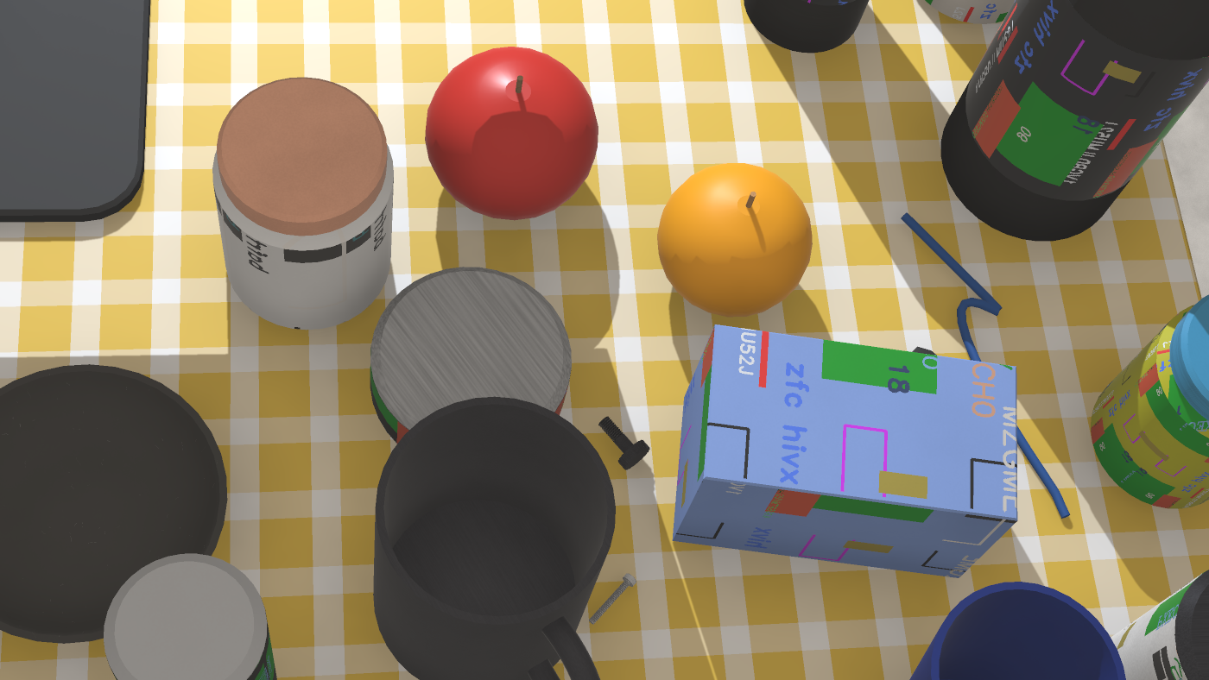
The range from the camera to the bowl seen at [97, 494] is 29.0 inches.
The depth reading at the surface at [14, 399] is 28.7 inches.
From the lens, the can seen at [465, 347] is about 29.5 inches away.
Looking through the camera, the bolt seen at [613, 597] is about 29.3 inches away.
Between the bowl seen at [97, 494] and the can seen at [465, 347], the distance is 6.4 inches.
